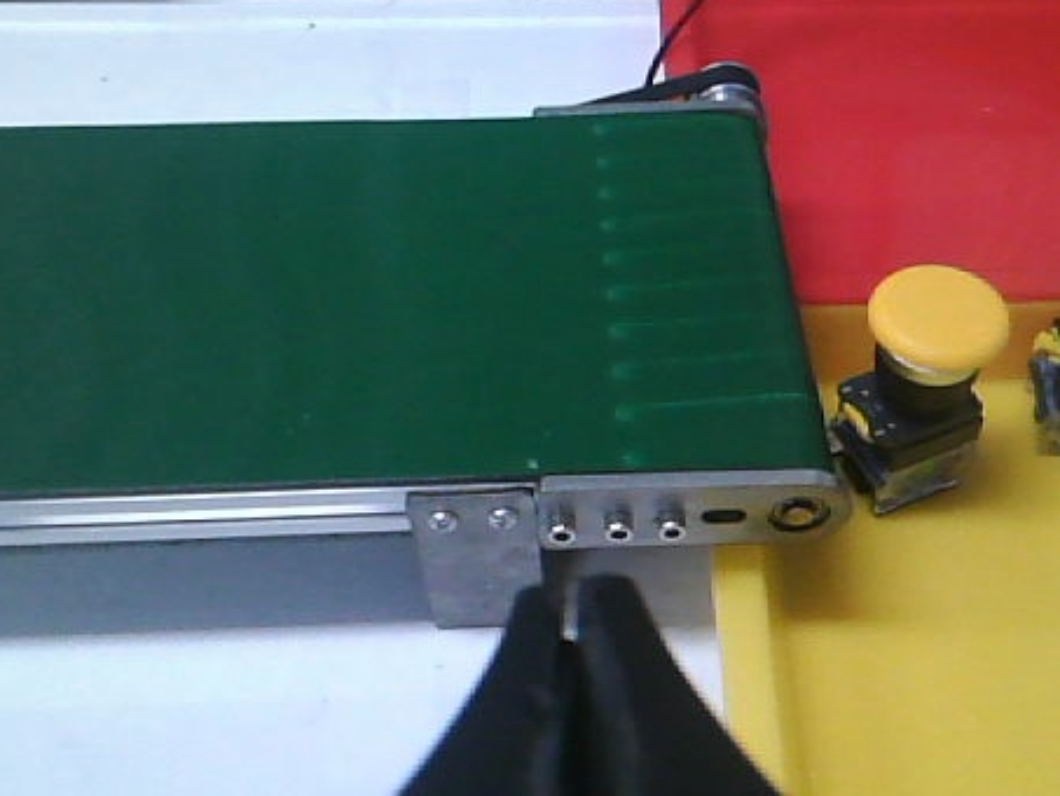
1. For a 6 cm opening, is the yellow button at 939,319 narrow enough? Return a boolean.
true
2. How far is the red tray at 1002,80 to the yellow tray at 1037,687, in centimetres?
~28.9 cm
